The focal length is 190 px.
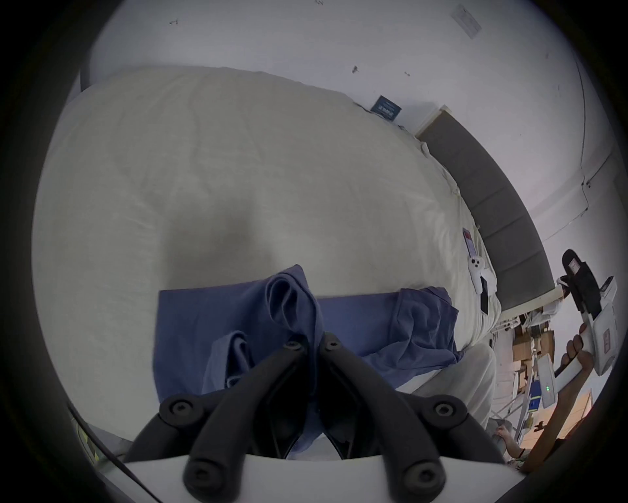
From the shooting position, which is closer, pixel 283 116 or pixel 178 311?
pixel 178 311

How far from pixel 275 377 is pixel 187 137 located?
0.378m

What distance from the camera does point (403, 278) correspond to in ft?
1.065

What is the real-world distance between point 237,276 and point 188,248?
71 mm

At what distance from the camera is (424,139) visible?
0.885m

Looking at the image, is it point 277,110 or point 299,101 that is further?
point 299,101

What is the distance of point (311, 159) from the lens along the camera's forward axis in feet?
1.134

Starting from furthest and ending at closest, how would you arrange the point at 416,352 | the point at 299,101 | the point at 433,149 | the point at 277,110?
the point at 433,149
the point at 299,101
the point at 277,110
the point at 416,352

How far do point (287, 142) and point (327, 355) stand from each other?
38.3cm

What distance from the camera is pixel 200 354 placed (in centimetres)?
14.2

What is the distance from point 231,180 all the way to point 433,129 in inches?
47.68

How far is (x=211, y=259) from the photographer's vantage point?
0.195m

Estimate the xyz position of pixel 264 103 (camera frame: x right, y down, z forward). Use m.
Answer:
(-0.136, -0.407, 0.389)

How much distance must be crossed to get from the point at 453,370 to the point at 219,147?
70.0 cm

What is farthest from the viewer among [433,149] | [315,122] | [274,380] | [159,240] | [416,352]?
[433,149]

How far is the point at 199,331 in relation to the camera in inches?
5.95

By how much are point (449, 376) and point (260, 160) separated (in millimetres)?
632

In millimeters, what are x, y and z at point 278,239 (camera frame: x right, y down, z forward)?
(-49, -17, 246)

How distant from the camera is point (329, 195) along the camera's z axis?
0.323 meters

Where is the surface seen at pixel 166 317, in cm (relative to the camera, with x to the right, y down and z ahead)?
(-15.4, 6.8, 14.5)

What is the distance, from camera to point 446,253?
1.464 ft

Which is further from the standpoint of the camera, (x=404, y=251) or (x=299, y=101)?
(x=299, y=101)

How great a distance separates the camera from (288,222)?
0.264m
